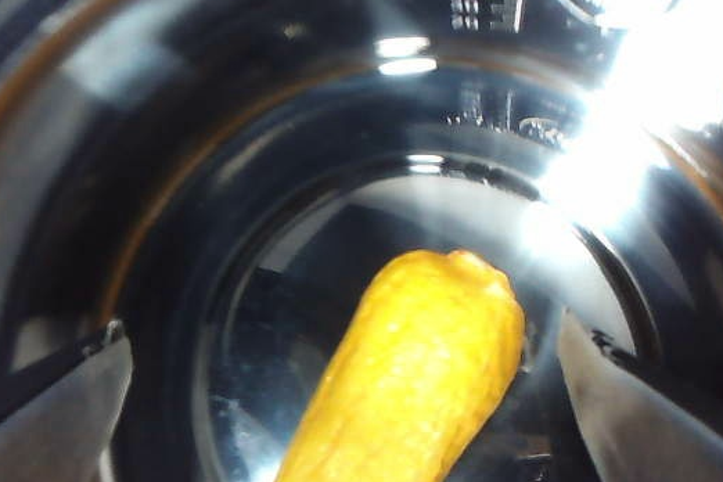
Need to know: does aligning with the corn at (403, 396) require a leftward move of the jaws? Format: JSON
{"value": false}
